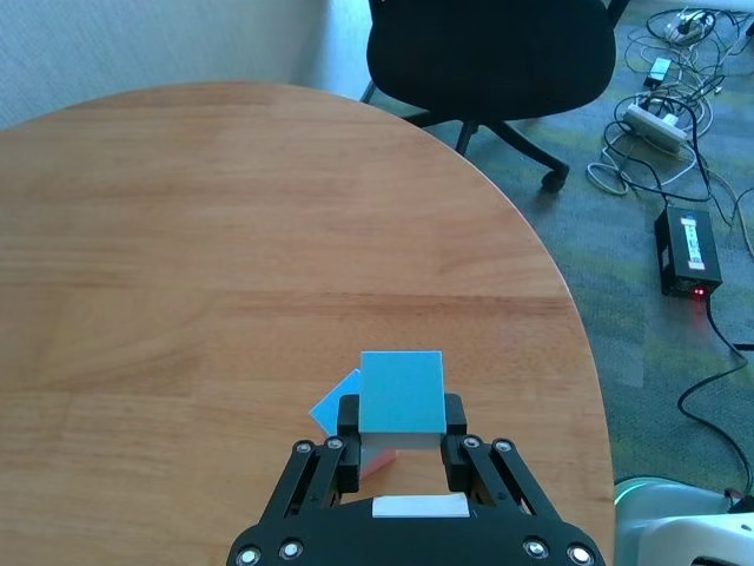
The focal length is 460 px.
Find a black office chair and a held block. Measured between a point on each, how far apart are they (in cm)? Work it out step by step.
Black office chair: pixel (494, 48), depth ~ 97.6 cm
Held block: pixel (402, 394), depth ~ 16.5 cm
Difference across the image ~ 60.0 cm
Depth difference = 97.6 - 16.5 = 81.1 cm
Total distance = sqrt(difference across the image**2 + depth difference**2) = sqrt(60.0**2 + 81.1**2) = 100.9 cm
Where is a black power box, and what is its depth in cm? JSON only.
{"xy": [685, 249], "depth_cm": 112.8}
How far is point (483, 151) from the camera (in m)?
1.45
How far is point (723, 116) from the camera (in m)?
1.47
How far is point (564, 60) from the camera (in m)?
0.96
